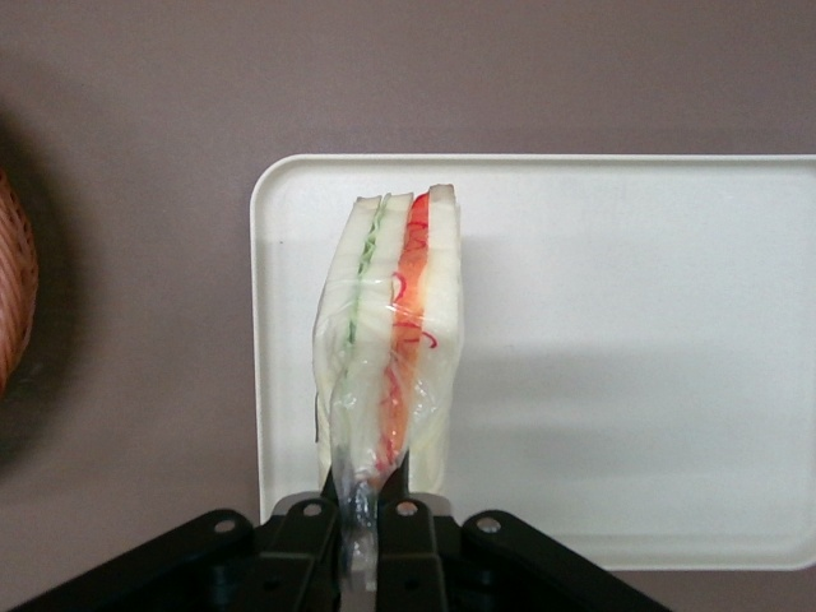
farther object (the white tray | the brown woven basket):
The white tray.
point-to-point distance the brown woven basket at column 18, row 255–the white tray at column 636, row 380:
36.8 cm.
